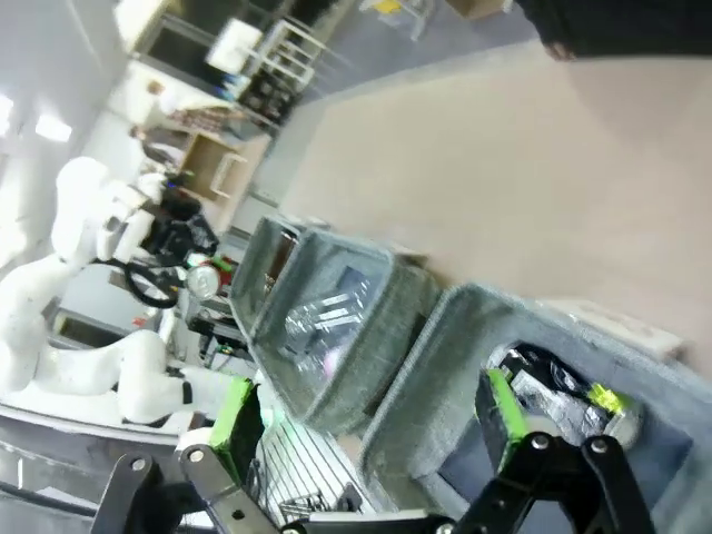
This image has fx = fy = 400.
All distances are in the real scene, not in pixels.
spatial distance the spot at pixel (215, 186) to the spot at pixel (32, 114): 236.4 cm
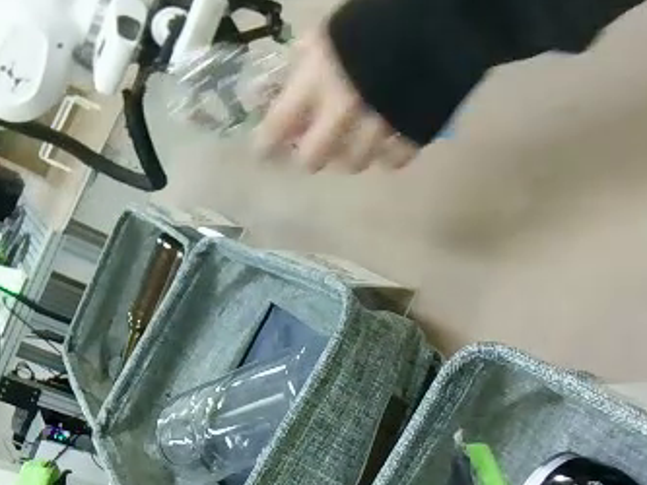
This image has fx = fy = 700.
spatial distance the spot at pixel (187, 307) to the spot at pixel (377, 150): 32.0 cm
